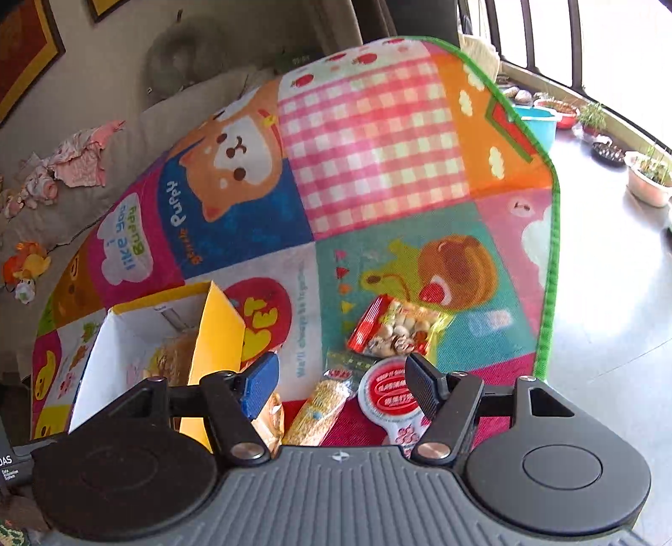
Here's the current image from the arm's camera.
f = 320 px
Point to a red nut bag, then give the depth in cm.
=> (x=395, y=325), 27.1 centimetres
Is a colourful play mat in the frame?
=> yes
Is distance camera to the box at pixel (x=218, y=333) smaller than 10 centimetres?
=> no
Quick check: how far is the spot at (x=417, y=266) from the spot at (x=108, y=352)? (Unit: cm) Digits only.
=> 36.1
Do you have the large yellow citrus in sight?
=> no
